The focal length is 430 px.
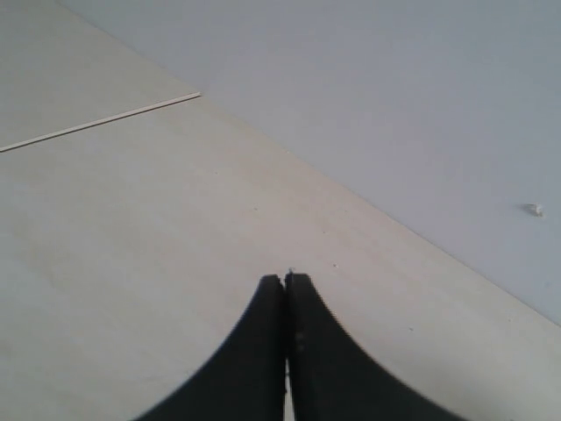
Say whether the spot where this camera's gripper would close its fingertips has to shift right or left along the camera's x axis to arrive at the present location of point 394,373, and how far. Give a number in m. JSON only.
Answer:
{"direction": "right", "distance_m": 0.103}

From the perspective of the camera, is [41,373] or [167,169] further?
[167,169]

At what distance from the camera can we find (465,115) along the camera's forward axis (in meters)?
0.564

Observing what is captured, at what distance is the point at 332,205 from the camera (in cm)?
60.8

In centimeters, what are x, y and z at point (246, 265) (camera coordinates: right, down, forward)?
(-3.3, 7.5, 43.8)

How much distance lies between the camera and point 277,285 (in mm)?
110

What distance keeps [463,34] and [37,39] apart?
57.2 cm

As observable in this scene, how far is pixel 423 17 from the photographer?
542 mm

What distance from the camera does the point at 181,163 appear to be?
0.523 meters

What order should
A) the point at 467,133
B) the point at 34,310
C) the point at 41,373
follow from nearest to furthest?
the point at 41,373
the point at 34,310
the point at 467,133

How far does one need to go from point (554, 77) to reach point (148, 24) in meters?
0.575

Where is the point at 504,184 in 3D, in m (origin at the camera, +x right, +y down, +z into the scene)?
(0.301, -0.009, 0.581)

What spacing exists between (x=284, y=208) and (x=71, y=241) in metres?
0.261

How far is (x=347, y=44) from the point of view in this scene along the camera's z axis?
0.575 meters

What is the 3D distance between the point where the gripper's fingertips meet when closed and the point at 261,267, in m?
0.330

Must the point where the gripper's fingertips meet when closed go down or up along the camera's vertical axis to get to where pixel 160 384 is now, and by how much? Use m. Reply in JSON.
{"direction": "down", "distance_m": 0.099}

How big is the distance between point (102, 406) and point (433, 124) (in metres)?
0.494

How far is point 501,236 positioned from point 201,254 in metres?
0.431

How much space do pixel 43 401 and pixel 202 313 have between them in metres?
0.137

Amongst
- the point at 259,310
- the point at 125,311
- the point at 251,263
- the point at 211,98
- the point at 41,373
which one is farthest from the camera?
the point at 211,98

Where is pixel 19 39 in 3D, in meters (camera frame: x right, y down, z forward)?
(-0.352, -0.206, 0.591)

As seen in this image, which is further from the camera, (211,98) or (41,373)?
(211,98)

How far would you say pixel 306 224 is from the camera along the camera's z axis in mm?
542

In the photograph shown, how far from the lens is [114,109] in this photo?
55.2 centimetres

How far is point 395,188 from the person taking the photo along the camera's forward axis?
2.070 feet

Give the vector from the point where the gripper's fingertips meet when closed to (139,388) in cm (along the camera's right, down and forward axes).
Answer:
(-9.3, 9.7, 16.6)

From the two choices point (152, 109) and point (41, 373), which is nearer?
point (41, 373)
